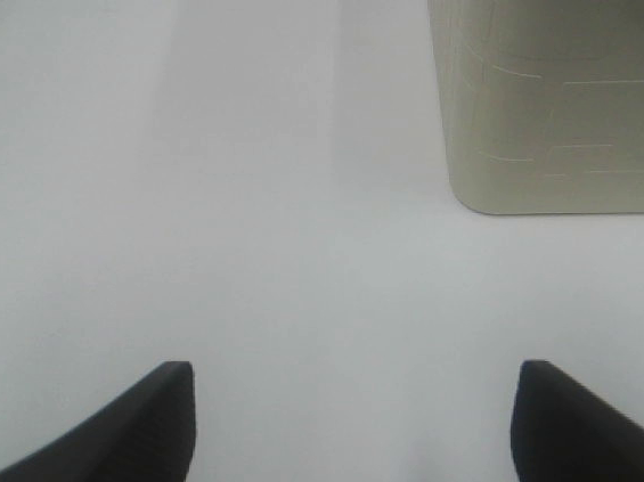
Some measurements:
Estimate the straight-line distance from the gripper tips to the beige bin at (581,109). Roughly is fine. Spell it out. Ten inches
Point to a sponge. No sponge in view
